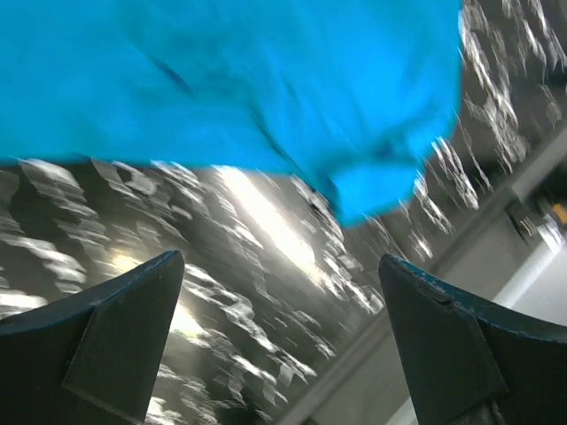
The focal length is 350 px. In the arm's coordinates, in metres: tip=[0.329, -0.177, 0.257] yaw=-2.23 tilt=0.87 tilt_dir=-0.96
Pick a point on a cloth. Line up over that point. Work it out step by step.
Cloth: pixel (335, 93)
Going straight down, the gripper lands at: (208, 222)
Error right in the image ≈ 0.147 m
Error up in the image ≈ 0.152 m
Image right, in the arm's axes = (cos(yaw), sin(yaw)) = (cos(-2.23), sin(-2.23)) = (-0.612, -0.790)
Image up, in the arm's axes = (-sin(yaw), cos(yaw)) = (0.790, -0.612)
Move = error right × image right + error up × image up = 0.147 × (-0.612, -0.790) + 0.152 × (0.790, -0.612) = (0.030, -0.209) m
Target = tip + move = (0.329, -0.177) + (0.030, -0.209) = (0.359, -0.386) m
Distance to move = √(0.030² + (-0.209)²) = 0.211 m
Lined up to begin with (within 0.02 m)? 0.211 ≥ 0.02, so no
